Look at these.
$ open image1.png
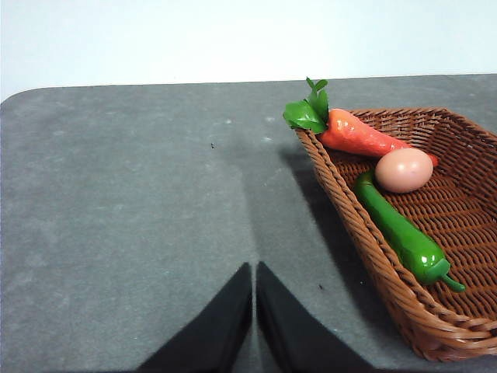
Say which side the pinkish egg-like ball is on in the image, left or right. Right
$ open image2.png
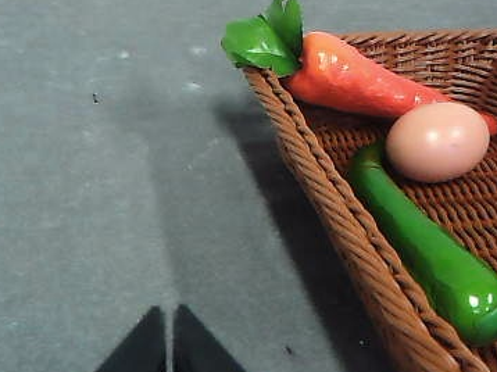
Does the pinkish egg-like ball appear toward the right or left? Right
